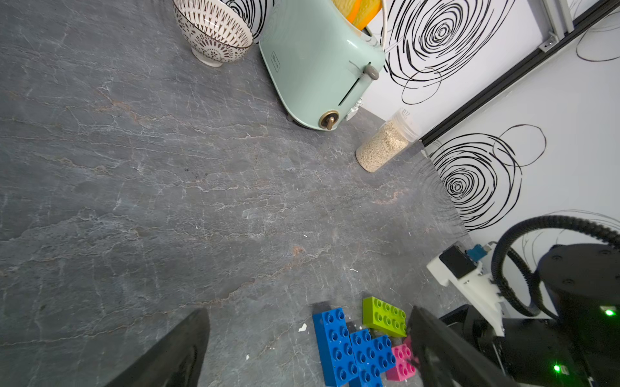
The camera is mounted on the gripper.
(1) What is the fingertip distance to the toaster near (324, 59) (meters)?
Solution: Around 0.333m, I'd say.
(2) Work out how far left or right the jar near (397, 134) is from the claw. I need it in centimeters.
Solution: It's 17.5cm to the right.
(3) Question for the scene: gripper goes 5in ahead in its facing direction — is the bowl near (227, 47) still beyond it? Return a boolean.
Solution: True
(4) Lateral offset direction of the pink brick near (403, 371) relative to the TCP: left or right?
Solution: It's right for the pink brick near (403, 371).
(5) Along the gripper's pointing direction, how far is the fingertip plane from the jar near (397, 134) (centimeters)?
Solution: Close to 36.5cm.
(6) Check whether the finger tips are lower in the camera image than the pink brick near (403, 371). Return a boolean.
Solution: False.
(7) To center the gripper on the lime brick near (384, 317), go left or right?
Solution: Right, judging by the image.
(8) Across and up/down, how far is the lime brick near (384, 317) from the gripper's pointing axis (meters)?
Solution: You'd move 0.101m to the right and 0.176m down.
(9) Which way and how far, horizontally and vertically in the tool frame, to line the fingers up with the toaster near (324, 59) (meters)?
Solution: Move 0.024m to the right and 0.112m up.
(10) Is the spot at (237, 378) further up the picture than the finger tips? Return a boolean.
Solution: False.
